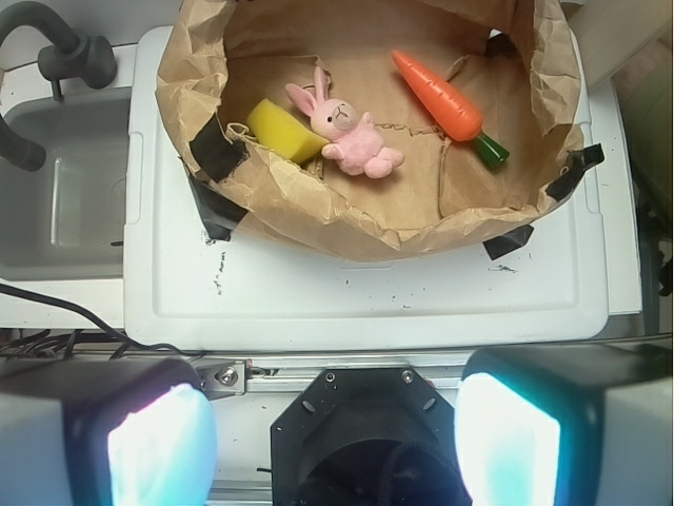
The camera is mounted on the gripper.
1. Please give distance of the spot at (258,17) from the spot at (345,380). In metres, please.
0.296 meters.
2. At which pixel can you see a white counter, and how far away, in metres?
(369,296), 0.288 meters
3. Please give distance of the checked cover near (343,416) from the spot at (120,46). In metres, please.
Not in frame.
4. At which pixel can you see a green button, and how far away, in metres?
Not visible.
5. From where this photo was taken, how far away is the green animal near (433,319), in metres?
Not in this picture.
